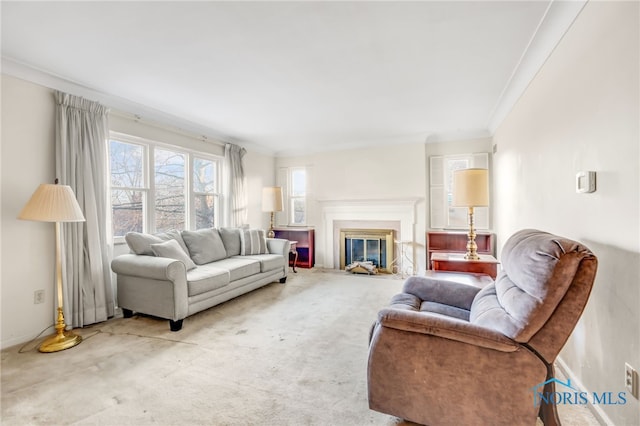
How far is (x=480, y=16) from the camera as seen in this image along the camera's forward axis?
1.88 m

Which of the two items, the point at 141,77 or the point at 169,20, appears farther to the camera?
the point at 141,77

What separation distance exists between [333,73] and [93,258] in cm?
295

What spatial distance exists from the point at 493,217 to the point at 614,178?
134 inches

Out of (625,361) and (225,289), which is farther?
(225,289)

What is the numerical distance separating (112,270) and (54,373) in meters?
1.21

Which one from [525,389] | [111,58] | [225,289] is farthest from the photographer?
[225,289]

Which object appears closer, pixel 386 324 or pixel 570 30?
pixel 386 324

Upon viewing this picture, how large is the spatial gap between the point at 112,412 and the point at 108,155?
2.58m

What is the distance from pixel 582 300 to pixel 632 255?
1.26 ft

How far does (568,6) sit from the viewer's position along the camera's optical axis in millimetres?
1748

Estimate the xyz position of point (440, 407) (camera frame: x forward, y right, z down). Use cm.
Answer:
(134, 56, 90)

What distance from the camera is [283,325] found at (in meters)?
2.85

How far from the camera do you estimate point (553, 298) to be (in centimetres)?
115

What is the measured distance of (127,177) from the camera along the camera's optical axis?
3.51 m

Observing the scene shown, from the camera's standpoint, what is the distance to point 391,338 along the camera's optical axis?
1396mm

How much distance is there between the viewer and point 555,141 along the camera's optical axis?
2053 millimetres

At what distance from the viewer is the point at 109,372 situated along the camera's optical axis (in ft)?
6.66

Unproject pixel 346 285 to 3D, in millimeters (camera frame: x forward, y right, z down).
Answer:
(4332, 396, 1082)

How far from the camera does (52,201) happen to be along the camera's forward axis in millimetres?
2391

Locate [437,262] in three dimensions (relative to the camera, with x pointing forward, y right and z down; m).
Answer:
(3.09, 1.25, 0.53)

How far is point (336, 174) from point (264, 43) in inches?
139

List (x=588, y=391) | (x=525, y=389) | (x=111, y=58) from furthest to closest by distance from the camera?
1. (x=111, y=58)
2. (x=588, y=391)
3. (x=525, y=389)
